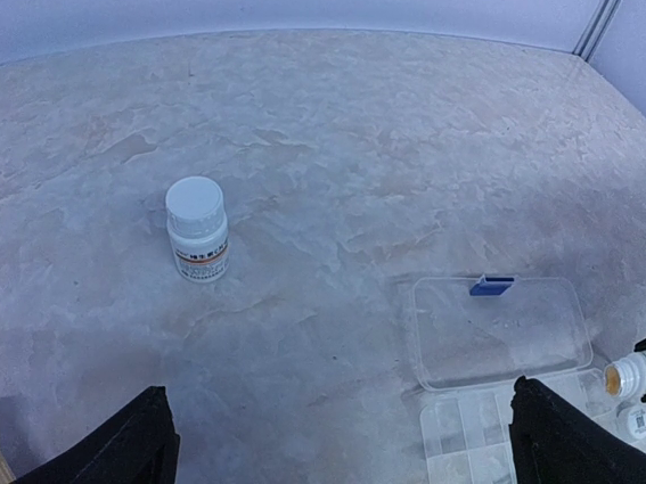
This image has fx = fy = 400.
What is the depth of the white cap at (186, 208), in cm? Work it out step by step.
Real span ≈ 2.8 cm
Edges: (167, 211), (223, 203)
Apparent span = √((223 - 167)² + (211 - 203)²) = 57 px
Distance from the camera = focal length · real span / apparent span = 400 · 2.8 / 57 = 19.6 cm
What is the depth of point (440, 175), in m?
0.325
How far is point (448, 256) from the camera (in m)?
0.270
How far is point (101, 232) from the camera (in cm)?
22.9
